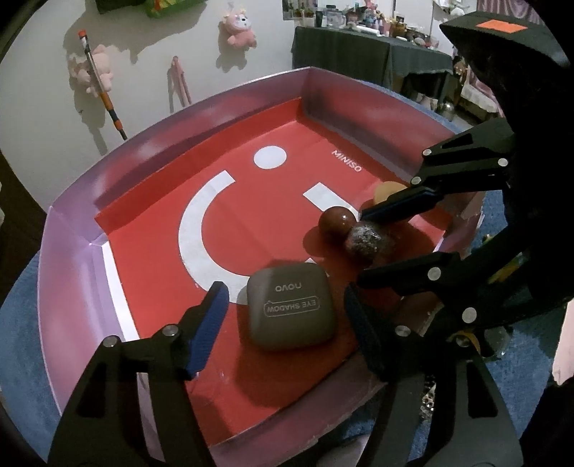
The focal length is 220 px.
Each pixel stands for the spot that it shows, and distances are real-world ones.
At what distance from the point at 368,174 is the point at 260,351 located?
17.2cm

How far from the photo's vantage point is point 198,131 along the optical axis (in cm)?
18.4

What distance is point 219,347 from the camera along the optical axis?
119 mm

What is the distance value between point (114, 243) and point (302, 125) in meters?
0.23

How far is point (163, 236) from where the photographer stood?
0.17 metres

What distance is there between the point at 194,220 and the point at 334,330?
0.14 meters

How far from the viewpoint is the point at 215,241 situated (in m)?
0.16

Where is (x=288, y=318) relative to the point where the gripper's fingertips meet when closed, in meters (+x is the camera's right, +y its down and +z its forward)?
(0.002, 0.013, -0.020)

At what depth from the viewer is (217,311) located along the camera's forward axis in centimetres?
10.0

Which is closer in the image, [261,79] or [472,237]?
[472,237]

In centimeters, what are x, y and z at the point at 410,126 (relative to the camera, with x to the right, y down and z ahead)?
(11.4, -9.2, 16.1)

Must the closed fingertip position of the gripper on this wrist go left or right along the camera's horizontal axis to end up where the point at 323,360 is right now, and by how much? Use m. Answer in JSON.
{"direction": "right", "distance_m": 0.023}

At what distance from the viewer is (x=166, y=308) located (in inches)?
5.29

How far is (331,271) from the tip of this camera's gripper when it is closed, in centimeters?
3.5

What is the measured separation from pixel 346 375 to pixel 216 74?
4.391 feet

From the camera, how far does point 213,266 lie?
0.15m

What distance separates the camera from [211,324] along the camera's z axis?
0.292ft

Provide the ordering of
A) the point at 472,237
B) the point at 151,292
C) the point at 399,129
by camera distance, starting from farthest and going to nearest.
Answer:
the point at 399,129 > the point at 151,292 > the point at 472,237

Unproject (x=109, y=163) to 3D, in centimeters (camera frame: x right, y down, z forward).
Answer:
(-15.3, -5.7, 14.2)

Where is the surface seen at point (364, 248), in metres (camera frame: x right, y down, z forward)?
(0.048, 0.012, 0.128)

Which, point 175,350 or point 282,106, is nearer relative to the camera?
point 175,350

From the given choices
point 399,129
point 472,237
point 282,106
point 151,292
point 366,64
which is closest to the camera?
point 472,237

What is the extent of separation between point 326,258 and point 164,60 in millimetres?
1193

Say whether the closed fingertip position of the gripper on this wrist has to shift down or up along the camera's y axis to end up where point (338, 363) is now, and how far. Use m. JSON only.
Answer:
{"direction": "down", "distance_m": 0.044}

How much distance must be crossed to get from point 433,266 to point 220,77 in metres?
1.32

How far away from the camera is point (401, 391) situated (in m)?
0.04

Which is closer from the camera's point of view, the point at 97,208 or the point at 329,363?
the point at 329,363
